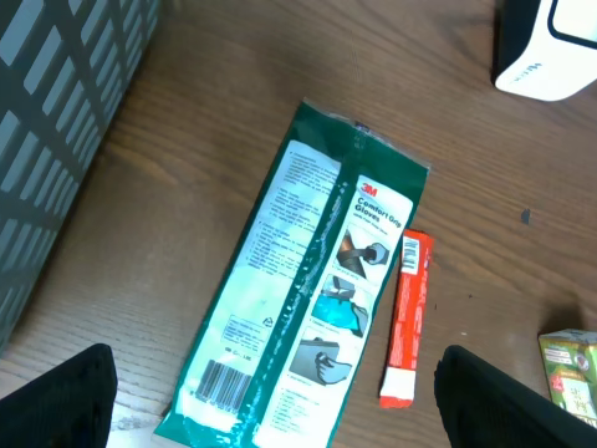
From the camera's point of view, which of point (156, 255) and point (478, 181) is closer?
point (156, 255)

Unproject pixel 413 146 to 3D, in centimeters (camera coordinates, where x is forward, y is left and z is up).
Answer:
(39.9, -11.1, 7.5)

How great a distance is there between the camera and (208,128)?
0.347 m

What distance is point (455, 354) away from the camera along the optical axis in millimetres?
90

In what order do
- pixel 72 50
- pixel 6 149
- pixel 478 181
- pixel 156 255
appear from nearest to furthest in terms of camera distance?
pixel 6 149
pixel 72 50
pixel 156 255
pixel 478 181

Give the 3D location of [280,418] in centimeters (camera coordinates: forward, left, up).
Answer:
(31.9, 1.5, -15.5)

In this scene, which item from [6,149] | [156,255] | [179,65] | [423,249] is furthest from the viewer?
[423,249]

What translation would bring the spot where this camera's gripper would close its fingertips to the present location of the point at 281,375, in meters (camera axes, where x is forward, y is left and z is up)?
(0.228, 0.007, -0.087)

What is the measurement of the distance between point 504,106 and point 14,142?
17.39 inches

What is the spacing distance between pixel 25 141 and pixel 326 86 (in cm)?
28.2

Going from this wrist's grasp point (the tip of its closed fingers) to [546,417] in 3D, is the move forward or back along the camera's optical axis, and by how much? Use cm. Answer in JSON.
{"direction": "back", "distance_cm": 3.1}

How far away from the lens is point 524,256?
416 millimetres

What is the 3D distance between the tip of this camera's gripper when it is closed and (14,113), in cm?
12.7

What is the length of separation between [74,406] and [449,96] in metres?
0.427

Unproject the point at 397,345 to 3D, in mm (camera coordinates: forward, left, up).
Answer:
(358, -86, -106)

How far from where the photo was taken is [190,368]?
30.8 centimetres

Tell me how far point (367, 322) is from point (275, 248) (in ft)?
0.336

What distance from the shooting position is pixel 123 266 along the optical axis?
315mm

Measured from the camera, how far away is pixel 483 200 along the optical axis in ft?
1.351

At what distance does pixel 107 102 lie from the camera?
0.250 metres

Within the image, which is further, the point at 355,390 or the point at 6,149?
the point at 355,390

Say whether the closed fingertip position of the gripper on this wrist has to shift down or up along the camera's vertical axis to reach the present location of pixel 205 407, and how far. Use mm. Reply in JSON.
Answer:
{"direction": "down", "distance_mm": 107}

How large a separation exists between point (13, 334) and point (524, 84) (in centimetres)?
51.2

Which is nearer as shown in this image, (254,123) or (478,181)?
(254,123)

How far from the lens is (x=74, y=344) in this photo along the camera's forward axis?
298 mm

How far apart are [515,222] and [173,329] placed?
0.345 m

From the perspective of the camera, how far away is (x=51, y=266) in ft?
0.986
